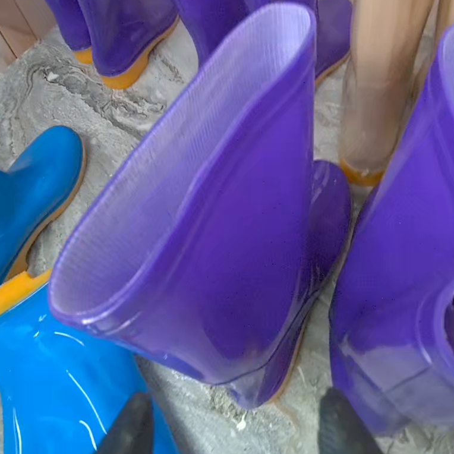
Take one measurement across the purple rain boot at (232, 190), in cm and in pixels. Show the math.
Real size: about 16.2 cm
Edge pixels: (152, 360), (313, 19)
Apparent size = sqrt((313 - 152)^2 + (360 - 19)^2) = 377 px
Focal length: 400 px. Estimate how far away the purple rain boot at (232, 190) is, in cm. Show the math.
Depth = focal length * real size / apparent size = 400 * 16.2 / 377 = 17.2 cm
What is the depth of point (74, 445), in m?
0.31
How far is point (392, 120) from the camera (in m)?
0.38
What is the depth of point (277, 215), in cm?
21.9
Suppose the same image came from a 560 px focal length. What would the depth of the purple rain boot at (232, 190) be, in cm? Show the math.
Depth = focal length * real size / apparent size = 560 * 16.2 / 377 = 24.1 cm
